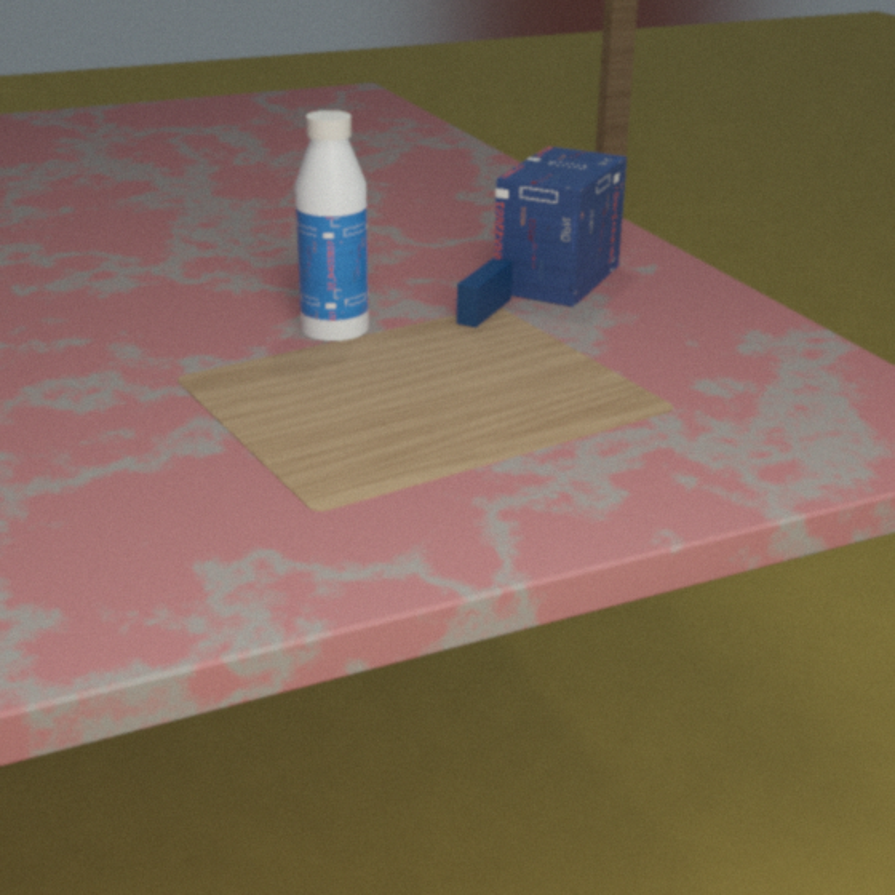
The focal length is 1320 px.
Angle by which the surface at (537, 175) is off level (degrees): 1 deg
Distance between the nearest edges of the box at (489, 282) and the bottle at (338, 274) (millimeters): 65mm
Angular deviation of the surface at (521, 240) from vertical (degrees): 0 deg
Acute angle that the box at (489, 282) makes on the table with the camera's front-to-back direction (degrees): 25 deg
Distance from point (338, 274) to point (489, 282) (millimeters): 118mm
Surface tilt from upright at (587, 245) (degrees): 0 deg
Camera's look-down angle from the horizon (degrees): 27 deg
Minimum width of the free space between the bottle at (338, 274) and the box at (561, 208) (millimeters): 116mm
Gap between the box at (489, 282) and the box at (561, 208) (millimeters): 10mm
